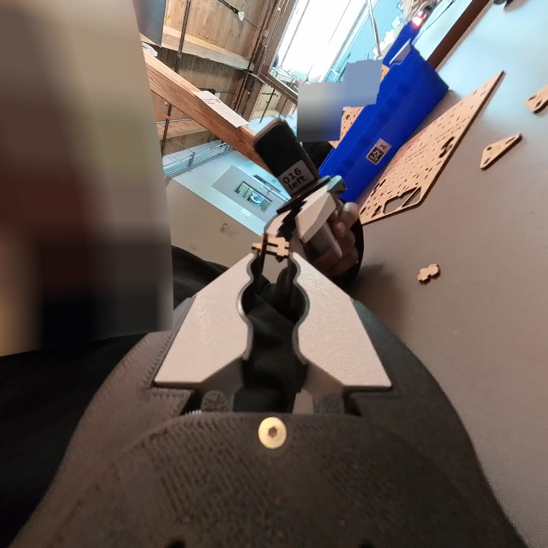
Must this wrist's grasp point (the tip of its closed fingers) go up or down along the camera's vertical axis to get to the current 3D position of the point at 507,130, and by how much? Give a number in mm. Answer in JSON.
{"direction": "up", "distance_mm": 112}

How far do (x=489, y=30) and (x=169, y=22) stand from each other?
14.139 ft

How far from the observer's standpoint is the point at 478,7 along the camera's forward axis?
0.50m

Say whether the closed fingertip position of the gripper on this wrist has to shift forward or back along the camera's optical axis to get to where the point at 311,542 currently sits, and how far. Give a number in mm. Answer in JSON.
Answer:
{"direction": "back", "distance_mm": 116}

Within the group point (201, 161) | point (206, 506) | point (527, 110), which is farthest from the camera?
point (201, 161)

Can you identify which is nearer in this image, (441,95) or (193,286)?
(193,286)

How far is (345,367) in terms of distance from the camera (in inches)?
2.67

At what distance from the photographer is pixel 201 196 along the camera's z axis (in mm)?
4319

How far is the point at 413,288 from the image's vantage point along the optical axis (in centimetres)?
19.2

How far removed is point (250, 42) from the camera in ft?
16.15

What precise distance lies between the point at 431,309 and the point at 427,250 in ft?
0.22

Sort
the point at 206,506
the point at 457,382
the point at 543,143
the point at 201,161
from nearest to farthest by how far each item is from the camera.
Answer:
the point at 206,506 < the point at 457,382 < the point at 543,143 < the point at 201,161

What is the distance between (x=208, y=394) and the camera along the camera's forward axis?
0.06m

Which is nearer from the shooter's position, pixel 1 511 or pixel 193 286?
pixel 1 511

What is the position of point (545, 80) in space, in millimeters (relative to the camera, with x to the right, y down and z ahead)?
(231, -165, 195)

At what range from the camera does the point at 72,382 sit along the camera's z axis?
0.23 meters

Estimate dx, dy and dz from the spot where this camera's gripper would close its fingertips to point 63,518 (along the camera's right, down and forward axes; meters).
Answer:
(-0.038, 0.059, -0.111)

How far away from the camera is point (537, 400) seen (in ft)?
0.30

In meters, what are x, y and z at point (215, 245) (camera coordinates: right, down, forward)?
(-1.032, -0.502, 4.066)

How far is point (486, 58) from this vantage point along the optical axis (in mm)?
331

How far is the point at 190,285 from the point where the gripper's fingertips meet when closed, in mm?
255

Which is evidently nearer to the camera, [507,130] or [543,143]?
[543,143]

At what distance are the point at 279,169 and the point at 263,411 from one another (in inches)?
11.00

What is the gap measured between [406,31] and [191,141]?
452.7cm

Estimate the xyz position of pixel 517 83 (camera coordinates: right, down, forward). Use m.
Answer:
(0.243, -0.190, 0.229)

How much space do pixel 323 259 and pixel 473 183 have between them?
0.473 ft
